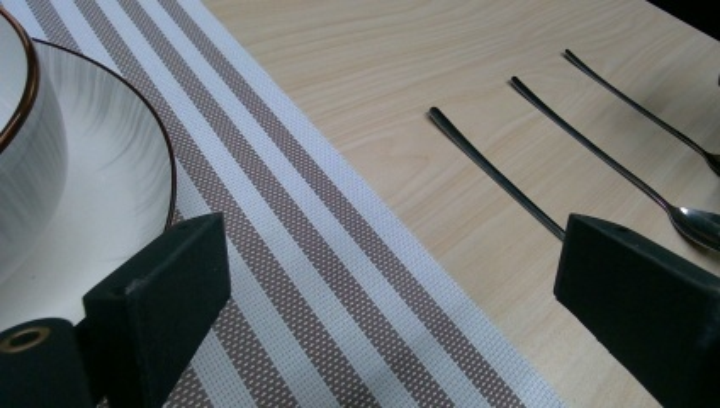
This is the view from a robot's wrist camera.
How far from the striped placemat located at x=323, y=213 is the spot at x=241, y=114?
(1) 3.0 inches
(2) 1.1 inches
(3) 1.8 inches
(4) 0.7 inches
1
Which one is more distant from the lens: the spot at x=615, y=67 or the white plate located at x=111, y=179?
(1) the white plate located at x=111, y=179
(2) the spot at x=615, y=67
2
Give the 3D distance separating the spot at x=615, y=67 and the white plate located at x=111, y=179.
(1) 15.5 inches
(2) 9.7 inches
1
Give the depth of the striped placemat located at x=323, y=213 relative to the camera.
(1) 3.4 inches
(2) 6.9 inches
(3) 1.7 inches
2
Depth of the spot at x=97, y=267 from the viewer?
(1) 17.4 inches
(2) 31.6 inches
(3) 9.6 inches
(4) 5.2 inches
4
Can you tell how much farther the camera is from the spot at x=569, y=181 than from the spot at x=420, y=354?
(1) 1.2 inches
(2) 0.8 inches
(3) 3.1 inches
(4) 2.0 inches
3
